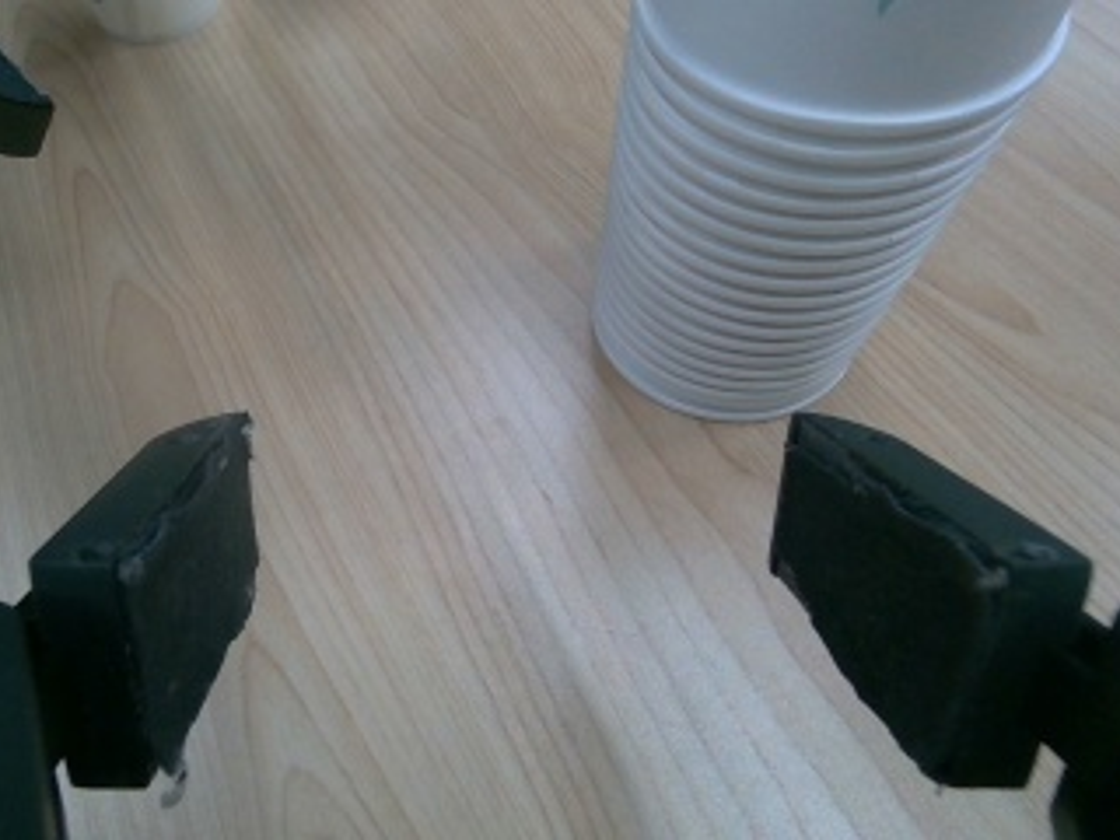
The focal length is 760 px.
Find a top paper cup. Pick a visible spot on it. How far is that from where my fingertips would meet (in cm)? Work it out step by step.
Where the fingertips would meet: pixel (513, 463), depth ≈ 11.2 cm
Top paper cup: pixel (859, 68), depth ≈ 11.4 cm
Forward = object depth − fingertip depth = 11.4 − 11.2 = 0.2 cm
Right of the fingertips ≈ 5.2 cm
Down from the fingertips ≈ -5.9 cm
Distance = √(forward² + right² + down²) = √(0.2² + 5.2² + (-5.9)²) = 7.9 cm
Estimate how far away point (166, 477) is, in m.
0.08
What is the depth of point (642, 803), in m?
0.16
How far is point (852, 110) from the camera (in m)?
0.12
